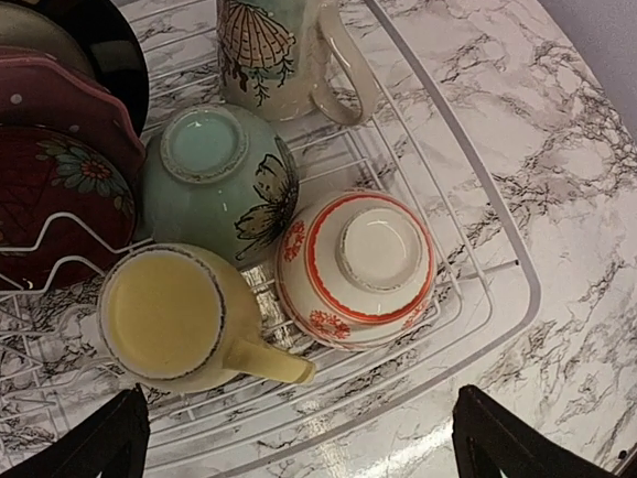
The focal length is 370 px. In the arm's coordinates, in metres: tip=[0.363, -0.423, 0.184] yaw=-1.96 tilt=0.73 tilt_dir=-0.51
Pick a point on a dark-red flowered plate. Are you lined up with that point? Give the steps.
Dark-red flowered plate: pixel (13, 203)
Where the gripper would land if lowered straight down: (282, 379)
Offset right in the image ≈ -0.165 m
Offset up in the image ≈ 0.089 m
Image right, in the arm's axes = (cos(yaw), sin(yaw)) = (cos(-1.96), sin(-1.96)) = (-0.379, -0.925)
Image up, in the arm's axes = (-sin(yaw), cos(yaw)) = (0.925, -0.379)
Move = offset right × image right + offset up × image up = -0.165 × (-0.379, -0.925) + 0.089 × (0.925, -0.379) = (0.145, 0.119) m
Goal = tip + move = (0.363, -0.423) + (0.145, 0.119) = (0.508, -0.304) m
Distance to move = √(0.145² + 0.119²) = 0.188 m
Lined up (within 0.02 m)? 0.188 ≥ 0.02, so no
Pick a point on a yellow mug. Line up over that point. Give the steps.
Yellow mug: pixel (162, 318)
Where the gripper would land if lowered straight down: (282, 379)
Offset right in the image ≈ -0.049 m
Offset up in the image ≈ 0.027 m
Image right, in the arm's axes = (cos(yaw), sin(yaw)) = (cos(-1.96), sin(-1.96)) = (-0.379, -0.925)
Image up, in the arm's axes = (-sin(yaw), cos(yaw)) = (0.925, -0.379)
Move = offset right × image right + offset up × image up = -0.049 × (-0.379, -0.925) + 0.027 × (0.925, -0.379) = (0.044, 0.035) m
Goal = tip + move = (0.363, -0.423) + (0.044, 0.035) = (0.407, -0.388) m
Distance to move = √(0.044² + 0.035²) = 0.056 m
Lined up already (within 0.02 m)? 0.056 ≥ 0.02, so no
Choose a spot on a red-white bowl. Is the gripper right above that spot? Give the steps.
Red-white bowl: pixel (360, 269)
Where the gripper would land if lowered straight down: (282, 379)
Offset right in the image ≈ 0.044 m
Offset up in the image ≈ 0.056 m
Image right, in the arm's axes = (cos(yaw), sin(yaw)) = (cos(-1.96), sin(-1.96)) = (-0.379, -0.925)
Image up, in the arm's axes = (-sin(yaw), cos(yaw)) = (0.925, -0.379)
Move = offset right × image right + offset up × image up = 0.044 × (-0.379, -0.925) + 0.056 × (0.925, -0.379) = (0.035, -0.062) m
Goal = tip + move = (0.363, -0.423) + (0.035, -0.062) = (0.398, -0.485) m
Distance to move = √(0.035² + (-0.062)²) = 0.071 m
Lined up (within 0.02 m)? 0.071 ≥ 0.02, so no
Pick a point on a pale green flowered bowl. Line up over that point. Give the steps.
Pale green flowered bowl: pixel (217, 181)
Where the gripper would land if lowered straight down: (282, 379)
Offset right in the image ≈ -0.036 m
Offset up in the image ≈ 0.106 m
Image right, in the arm's axes = (cos(yaw), sin(yaw)) = (cos(-1.96), sin(-1.96)) = (-0.379, -0.925)
Image up, in the arm's axes = (-sin(yaw), cos(yaw)) = (0.925, -0.379)
Move = offset right × image right + offset up × image up = -0.036 × (-0.379, -0.925) + 0.106 × (0.925, -0.379) = (0.112, -0.007) m
Goal = tip + move = (0.363, -0.423) + (0.112, -0.007) = (0.475, -0.430) m
Distance to move = √(0.112² + (-0.007)²) = 0.112 m
Lined up already (within 0.02 m)? 0.112 ≥ 0.02, so no
